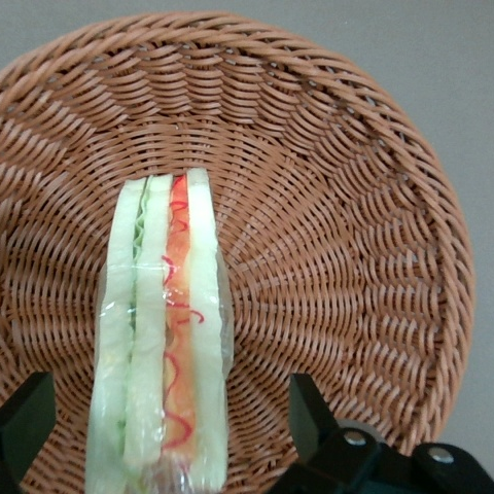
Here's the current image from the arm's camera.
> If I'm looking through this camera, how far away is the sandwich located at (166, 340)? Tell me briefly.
Approximately 14.3cm.
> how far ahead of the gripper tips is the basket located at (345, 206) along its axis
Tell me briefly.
Approx. 8.6cm.
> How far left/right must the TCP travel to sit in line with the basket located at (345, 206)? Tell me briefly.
Roughly 9.7cm right for the basket located at (345, 206).
